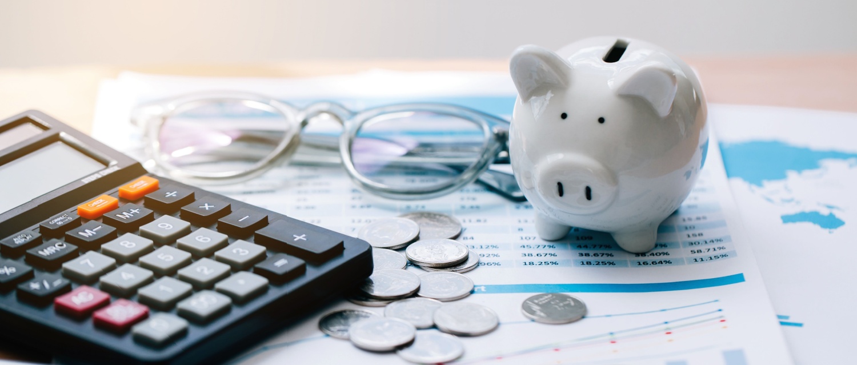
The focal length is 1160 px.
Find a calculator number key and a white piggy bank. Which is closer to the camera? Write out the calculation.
Calculator number key: at (159, 329), depth ~ 31.4 cm
White piggy bank: at (605, 136), depth ~ 35.4 cm
Comparison: 31.4 < 35.4
Closer to the camera: calculator number key
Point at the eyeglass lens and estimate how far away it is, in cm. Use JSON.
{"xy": [416, 147], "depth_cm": 48.9}
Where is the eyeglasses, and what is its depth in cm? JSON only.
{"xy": [361, 144], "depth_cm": 48.0}
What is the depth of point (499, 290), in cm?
36.9
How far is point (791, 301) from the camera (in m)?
0.363
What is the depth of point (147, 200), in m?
0.388
